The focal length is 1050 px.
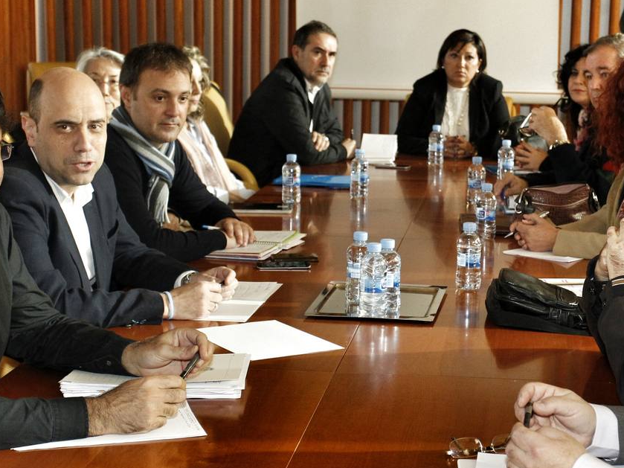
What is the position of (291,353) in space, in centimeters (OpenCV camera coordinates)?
(-4, 25, 226)

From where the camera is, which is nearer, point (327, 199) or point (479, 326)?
point (479, 326)

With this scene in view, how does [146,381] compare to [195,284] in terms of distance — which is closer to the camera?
[146,381]

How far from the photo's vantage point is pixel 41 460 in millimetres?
1710

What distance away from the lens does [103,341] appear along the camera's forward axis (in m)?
2.18

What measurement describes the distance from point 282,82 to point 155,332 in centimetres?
358

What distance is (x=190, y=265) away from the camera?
127 inches

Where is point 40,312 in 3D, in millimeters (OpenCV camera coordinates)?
(-586, 170, 2310)

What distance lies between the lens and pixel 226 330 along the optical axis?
2.42 meters

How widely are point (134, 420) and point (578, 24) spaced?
6089mm

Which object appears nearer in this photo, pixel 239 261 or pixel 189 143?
pixel 239 261

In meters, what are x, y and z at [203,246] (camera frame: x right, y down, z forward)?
(-0.34, 0.04, 3.32)

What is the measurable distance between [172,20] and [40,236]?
5.26 m

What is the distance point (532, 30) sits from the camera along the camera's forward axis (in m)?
7.24

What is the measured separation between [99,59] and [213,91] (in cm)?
156

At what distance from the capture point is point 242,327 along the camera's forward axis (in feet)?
8.03

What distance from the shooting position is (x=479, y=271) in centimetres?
295

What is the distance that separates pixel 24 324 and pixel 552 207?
229cm

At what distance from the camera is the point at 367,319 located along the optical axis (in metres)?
2.53

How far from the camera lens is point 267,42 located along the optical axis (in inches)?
301

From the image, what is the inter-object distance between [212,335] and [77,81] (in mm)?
887

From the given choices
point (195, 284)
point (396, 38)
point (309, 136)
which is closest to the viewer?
point (195, 284)

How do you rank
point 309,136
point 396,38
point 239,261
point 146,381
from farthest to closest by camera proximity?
point 396,38 > point 309,136 > point 239,261 > point 146,381
